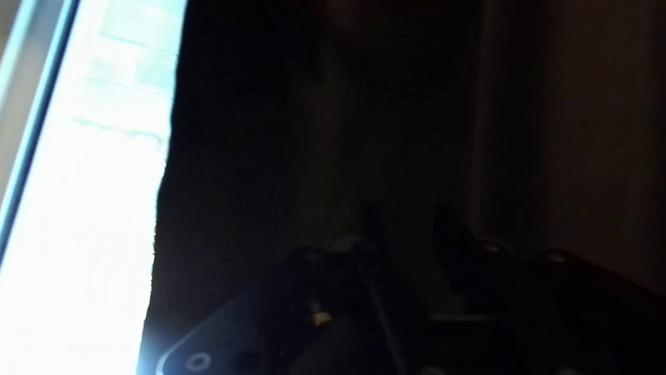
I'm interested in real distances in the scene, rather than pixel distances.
Distance (point 237,207, point 492,136):
19.5 centimetres
range offset point 257,33 behind point 216,207:
3.3 centimetres
depth to point 202,259:
17.2 centimetres
